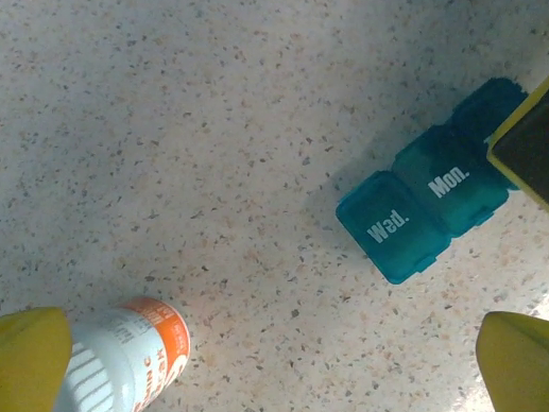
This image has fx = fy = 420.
Q: Panning which way, left or right, would be a mistake if you want the white-and-orange bottle near (129, 357) centred in the shot?
A: right
Q: Which sideways direction, left or right, would bring the gripper nearer to the white-and-orange bottle near (129, 357) as the camera sees it?
A: left
Q: Taking x to grow rightward, would the offset dx = x_object - x_centre for the teal pill box near (425, 207) be positive or negative?
A: positive
